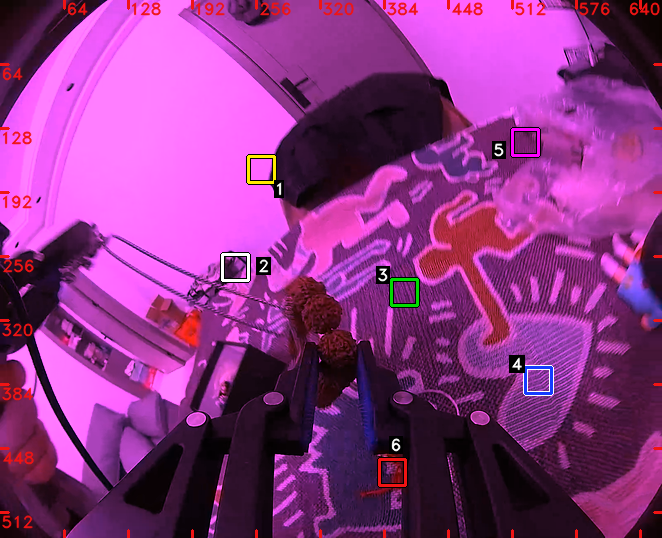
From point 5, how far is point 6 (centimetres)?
roughly 42.7 centimeters

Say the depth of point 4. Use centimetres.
Its depth is about 12.8 centimeters.

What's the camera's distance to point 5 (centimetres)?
It's about 24.5 centimeters away.

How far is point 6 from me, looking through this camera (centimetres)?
15.6 centimeters, roughly.

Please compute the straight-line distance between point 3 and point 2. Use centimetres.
186.8 centimeters or so.

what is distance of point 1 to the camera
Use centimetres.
The depth is 152.5 centimeters.

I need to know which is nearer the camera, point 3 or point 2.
Point 3 is the nearer one.

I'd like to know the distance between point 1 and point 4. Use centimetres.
roughly 174.4 centimeters

